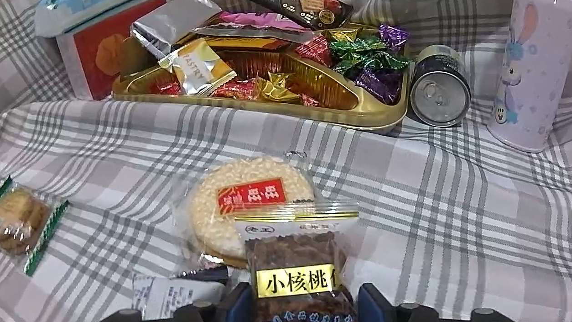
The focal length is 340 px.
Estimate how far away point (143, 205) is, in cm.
22.1
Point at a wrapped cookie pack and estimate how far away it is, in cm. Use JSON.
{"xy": [18, 221], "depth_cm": 18.2}
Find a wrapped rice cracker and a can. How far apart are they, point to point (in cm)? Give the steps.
Wrapped rice cracker: pixel (249, 200), depth ≈ 19.3 cm
Can: pixel (440, 93), depth ≈ 27.7 cm
Offset across the image ≈ 18.0 cm
Depth offset = 27.7 − 19.3 = 8.4 cm
Total distance = √(offset across the image² + depth offset²) = √(18.0² + 8.4²) = 19.9 cm
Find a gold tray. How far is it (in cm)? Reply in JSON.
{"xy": [372, 116], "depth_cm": 25.0}
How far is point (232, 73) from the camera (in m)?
0.288
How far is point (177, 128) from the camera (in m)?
0.267
